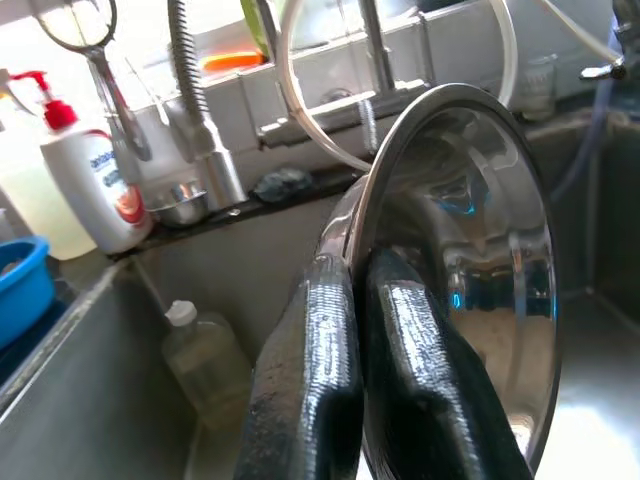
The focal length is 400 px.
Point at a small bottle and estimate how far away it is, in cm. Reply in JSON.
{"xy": [210, 365], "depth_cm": 45.3}
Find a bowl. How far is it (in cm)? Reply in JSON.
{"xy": [27, 292], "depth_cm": 33.2}
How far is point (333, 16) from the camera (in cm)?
42.0
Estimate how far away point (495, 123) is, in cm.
15.4
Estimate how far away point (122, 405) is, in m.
0.371
